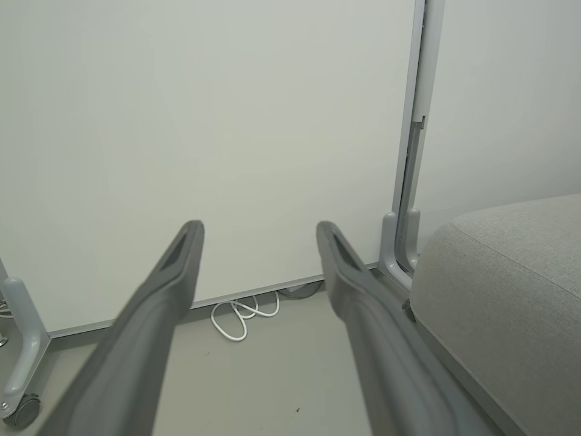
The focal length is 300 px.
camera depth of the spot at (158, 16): 51.3cm
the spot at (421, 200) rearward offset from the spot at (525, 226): 37.0cm
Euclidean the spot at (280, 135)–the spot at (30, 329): 74.8cm
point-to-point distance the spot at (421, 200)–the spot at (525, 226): 37.7cm
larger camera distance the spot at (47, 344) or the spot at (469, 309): The spot at (47, 344)
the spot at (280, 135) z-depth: 67.9cm
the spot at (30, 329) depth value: 64.7cm
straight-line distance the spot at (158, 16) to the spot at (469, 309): 76.5cm
